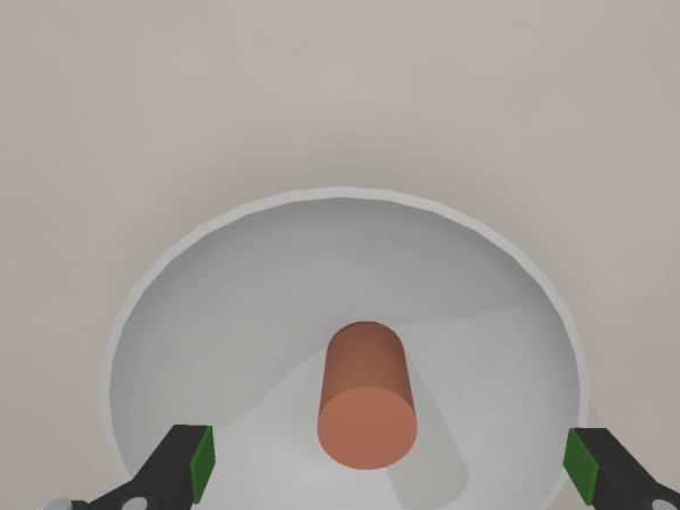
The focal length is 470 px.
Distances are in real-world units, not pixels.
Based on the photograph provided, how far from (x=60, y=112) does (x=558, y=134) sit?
17.2 cm

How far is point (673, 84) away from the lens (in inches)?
6.01

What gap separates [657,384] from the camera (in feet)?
0.621

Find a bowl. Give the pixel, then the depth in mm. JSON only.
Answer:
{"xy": [261, 372], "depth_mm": 189}

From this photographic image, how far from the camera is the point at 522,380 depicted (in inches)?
6.67

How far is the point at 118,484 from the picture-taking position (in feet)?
0.705

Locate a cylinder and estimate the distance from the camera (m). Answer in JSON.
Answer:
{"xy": [366, 398], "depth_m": 0.140}

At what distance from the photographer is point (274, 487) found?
0.195m

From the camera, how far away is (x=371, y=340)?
165 millimetres

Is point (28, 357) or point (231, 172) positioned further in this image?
point (28, 357)

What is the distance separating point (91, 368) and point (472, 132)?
0.176m

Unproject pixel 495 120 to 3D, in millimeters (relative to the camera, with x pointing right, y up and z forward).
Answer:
(54, 47, 159)

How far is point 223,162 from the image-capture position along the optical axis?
6.59 inches

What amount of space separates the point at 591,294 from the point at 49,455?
0.787 ft

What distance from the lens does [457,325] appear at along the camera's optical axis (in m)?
0.178

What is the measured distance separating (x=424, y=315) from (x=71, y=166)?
0.139m

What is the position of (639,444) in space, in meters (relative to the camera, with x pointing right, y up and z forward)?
(0.132, -0.084, 0.199)

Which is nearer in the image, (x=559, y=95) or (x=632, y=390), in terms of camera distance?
(x=559, y=95)

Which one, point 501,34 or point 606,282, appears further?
point 606,282
